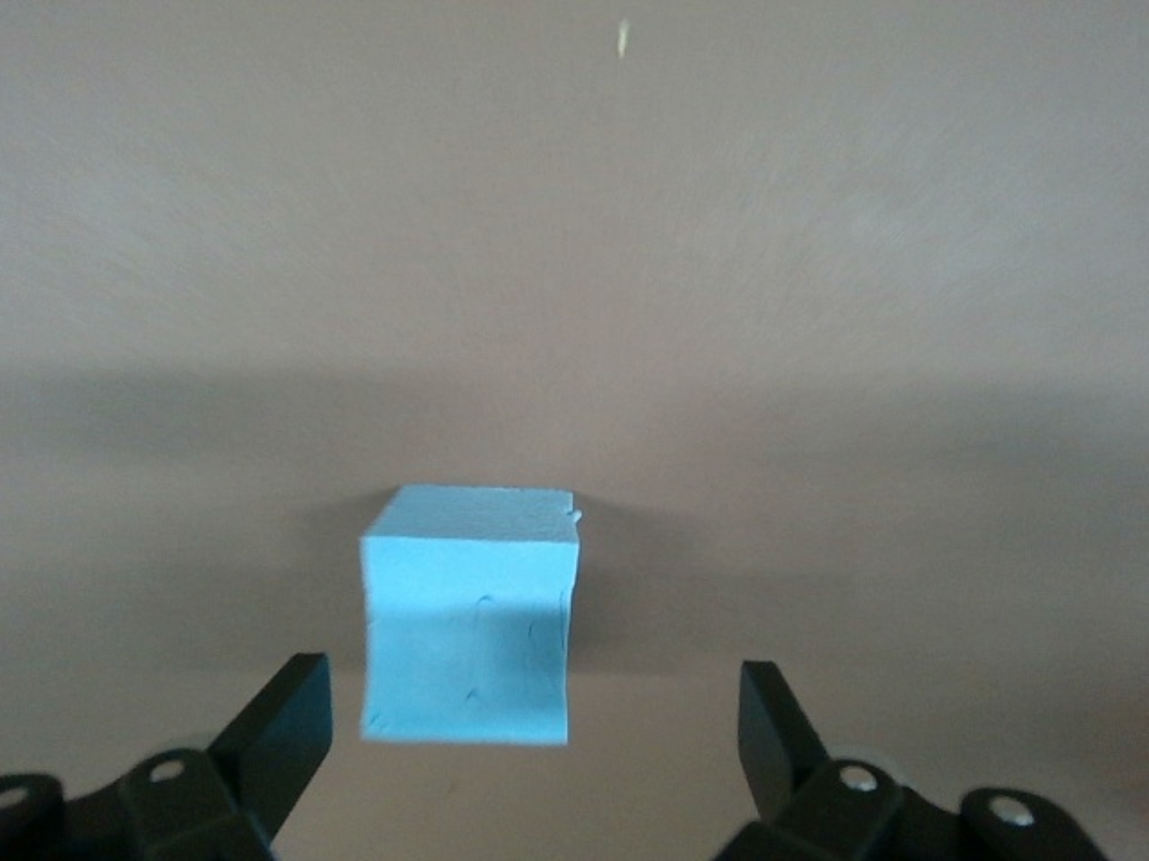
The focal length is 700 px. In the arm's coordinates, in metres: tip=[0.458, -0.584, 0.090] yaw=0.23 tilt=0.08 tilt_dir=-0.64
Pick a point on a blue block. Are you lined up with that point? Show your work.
Blue block: pixel (471, 616)
Spot straight below the gripper: (537, 643)
Gap right in the picture ≈ -0.019 m
Gap up in the picture ≈ 0.008 m
Picture right, in the arm's axes = (cos(yaw), sin(yaw)) = (cos(0.23), sin(0.23)) = (0.974, 0.228)
Picture up, in the arm's axes = (-sin(yaw), cos(yaw)) = (-0.228, 0.974)
Move = gap right × picture right + gap up × picture up = -0.019 × (0.974, 0.228) + 0.008 × (-0.228, 0.974) = (-0.020, 0.003) m
New position = tip + move = (0.458, -0.584) + (-0.020, 0.003) = (0.438, -0.581) m
Distance to move = √((-0.020)² + 0.003²) = 0.02022 m
Lined up (within 0.02 m)? 0.02022 ≥ 0.02, so no
